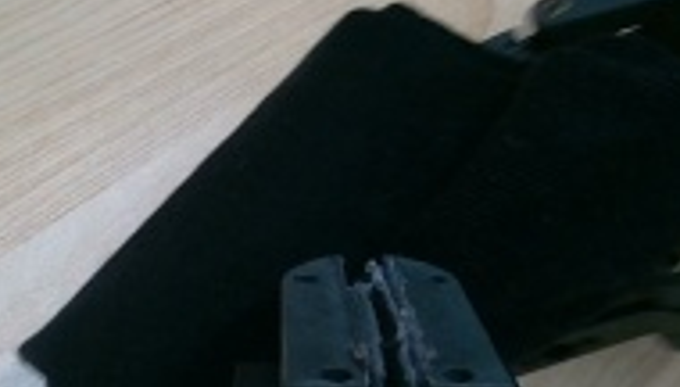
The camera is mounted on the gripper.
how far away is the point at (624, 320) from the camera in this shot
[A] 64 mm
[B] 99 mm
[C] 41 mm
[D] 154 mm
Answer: [B] 99 mm
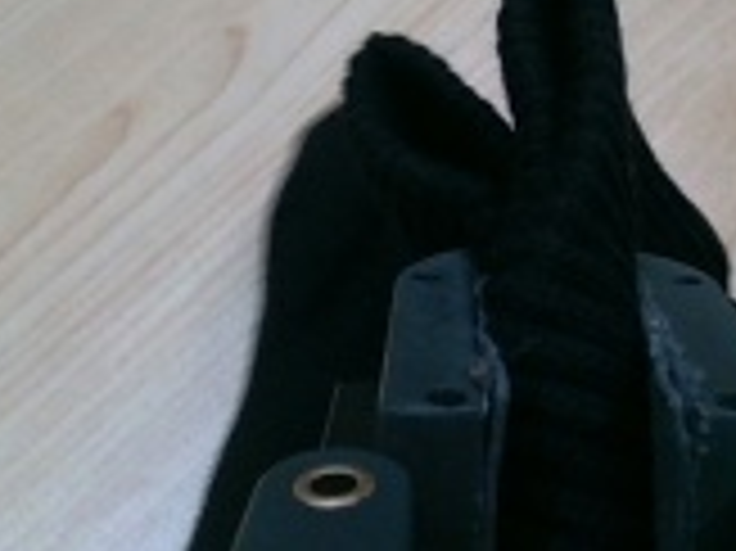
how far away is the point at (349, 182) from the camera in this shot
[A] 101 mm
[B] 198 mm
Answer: [B] 198 mm
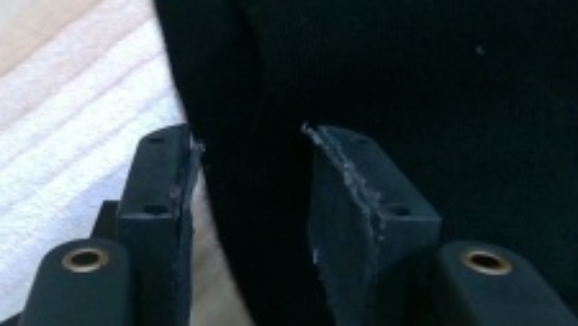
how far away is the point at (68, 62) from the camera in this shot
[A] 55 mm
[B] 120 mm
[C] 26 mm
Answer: [B] 120 mm
